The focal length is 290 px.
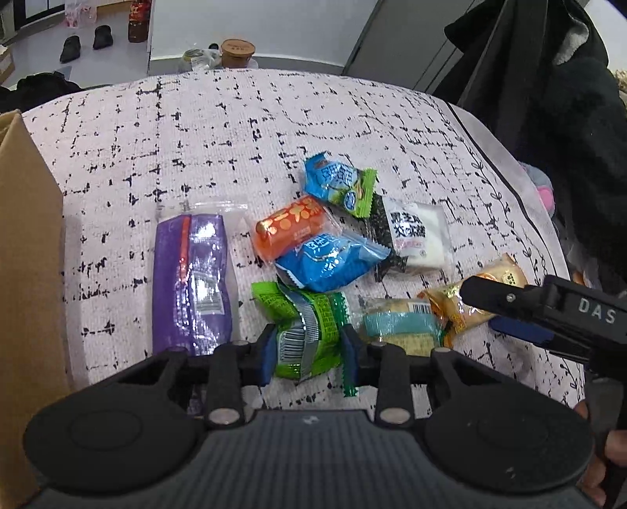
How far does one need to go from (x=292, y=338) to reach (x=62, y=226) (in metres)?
0.18

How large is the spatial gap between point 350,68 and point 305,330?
1.44 metres

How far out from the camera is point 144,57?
92.2cm

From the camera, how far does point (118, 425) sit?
48mm

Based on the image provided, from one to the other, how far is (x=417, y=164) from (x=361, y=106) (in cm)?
9.0

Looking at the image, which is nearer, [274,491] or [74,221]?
[274,491]

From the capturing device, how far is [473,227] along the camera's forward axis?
0.25 metres

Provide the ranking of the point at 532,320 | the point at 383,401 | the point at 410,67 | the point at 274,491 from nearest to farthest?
the point at 274,491 → the point at 383,401 → the point at 532,320 → the point at 410,67

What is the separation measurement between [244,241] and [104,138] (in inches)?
6.30

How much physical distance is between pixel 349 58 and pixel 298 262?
142.3 cm

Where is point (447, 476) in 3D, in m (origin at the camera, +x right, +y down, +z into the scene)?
(0.026, 0.040, 0.039)

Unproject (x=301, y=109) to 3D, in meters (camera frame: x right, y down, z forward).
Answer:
(-0.008, -0.149, 0.259)

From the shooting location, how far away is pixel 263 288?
0.493 ft

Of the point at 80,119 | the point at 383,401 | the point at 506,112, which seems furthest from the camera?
the point at 506,112

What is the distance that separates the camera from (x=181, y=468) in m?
0.04

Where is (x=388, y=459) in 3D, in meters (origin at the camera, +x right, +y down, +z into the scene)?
(0.015, 0.038, 0.046)

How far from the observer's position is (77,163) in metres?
0.17

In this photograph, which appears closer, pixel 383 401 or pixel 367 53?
pixel 383 401

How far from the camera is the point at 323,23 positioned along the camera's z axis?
0.95 m

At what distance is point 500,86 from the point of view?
0.31 metres

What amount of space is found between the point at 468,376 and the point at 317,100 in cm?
27.8

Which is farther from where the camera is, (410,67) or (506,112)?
(410,67)

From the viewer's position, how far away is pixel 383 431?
0.05 meters
